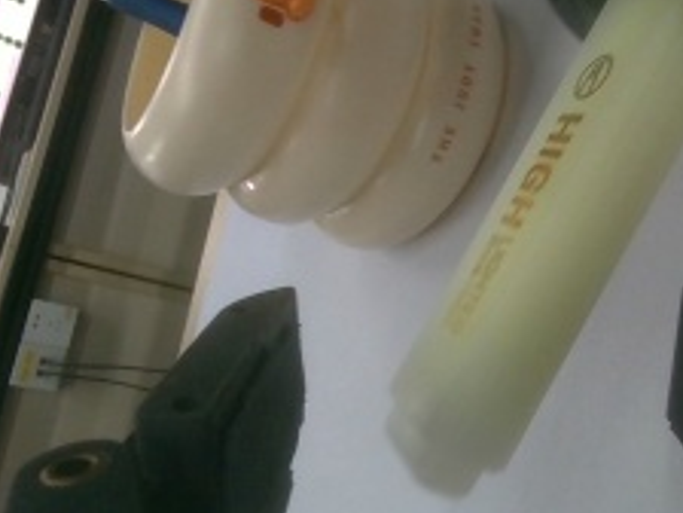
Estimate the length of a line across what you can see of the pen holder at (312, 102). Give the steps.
Real size ≈ 9.3 cm
Opposite edges: (180, 29), (492, 123)
Size in the image = √((492 − 180)² + (123 − 29)²) = 326 px
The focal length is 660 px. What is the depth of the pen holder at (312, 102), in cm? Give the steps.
Distance = focal length × real size ÷ size in the image = 660 × 9.3 ÷ 326 = 18.8 cm
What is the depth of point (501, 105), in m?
0.215
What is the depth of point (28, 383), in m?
1.268
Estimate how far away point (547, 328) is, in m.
0.094
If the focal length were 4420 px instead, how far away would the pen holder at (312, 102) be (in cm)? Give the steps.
Distance = focal length × real size ÷ size in the image = 4420 × 9.3 ÷ 326 = 126.1 cm
